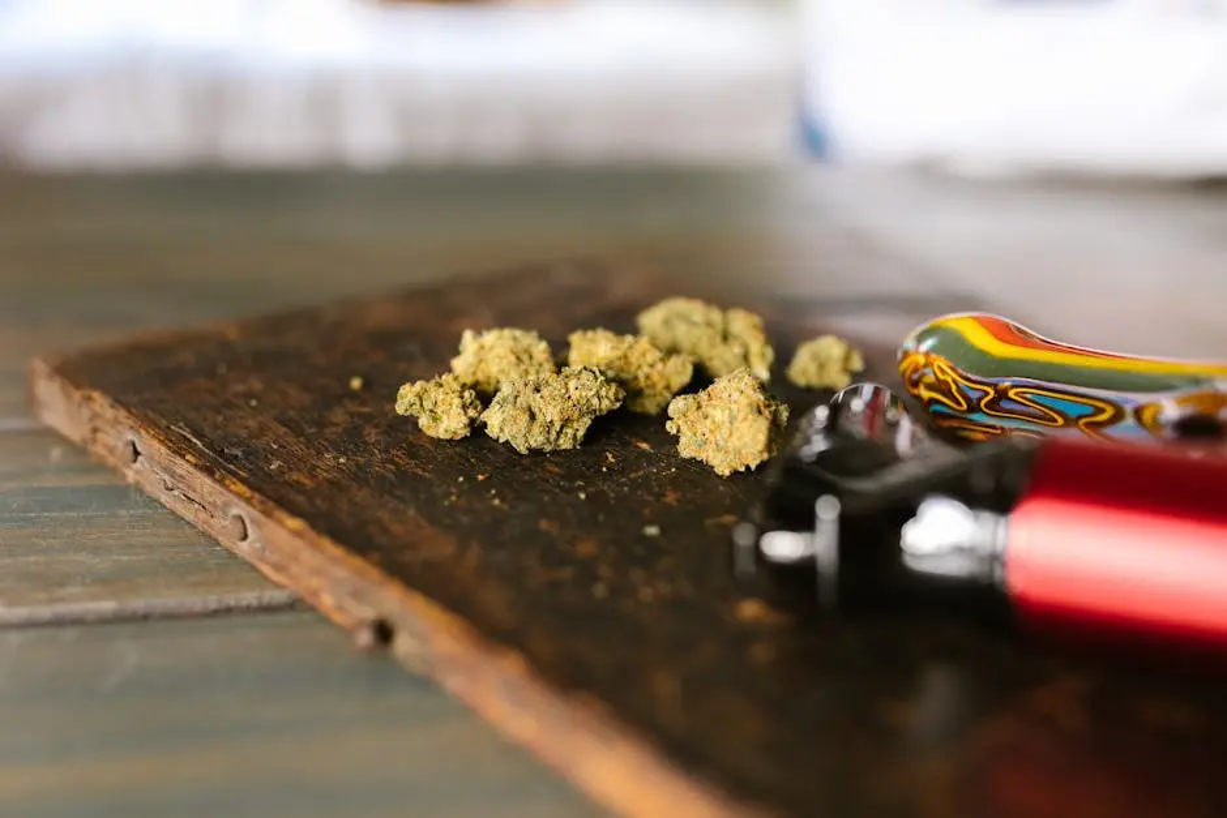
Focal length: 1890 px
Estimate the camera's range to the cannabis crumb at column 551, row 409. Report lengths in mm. ~371 mm.
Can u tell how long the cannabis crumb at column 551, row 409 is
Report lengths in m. ~0.028 m.
